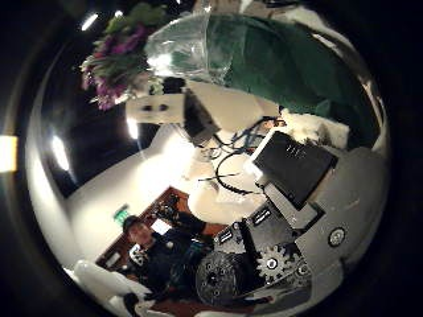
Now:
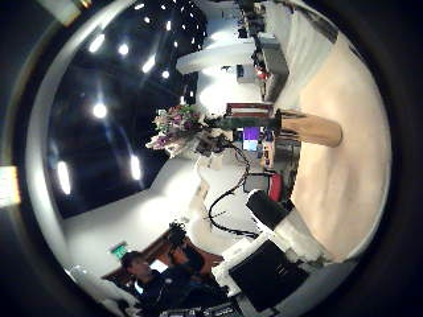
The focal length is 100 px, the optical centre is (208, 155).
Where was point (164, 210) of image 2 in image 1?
[164, 168]
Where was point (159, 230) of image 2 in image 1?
[159, 189]
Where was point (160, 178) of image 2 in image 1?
[159, 136]
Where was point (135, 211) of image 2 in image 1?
[135, 173]
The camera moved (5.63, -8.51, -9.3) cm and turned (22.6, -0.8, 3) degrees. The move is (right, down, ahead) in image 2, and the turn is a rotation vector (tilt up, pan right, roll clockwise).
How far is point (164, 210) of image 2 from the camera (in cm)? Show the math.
In image 1: (164, 168)
Lens distortion: too large to triangulate
Depth ≈ 208.0 cm
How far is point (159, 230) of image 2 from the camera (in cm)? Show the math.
In image 1: (159, 189)
Lens distortion: too large to triangulate
Depth ≈ 151.2 cm
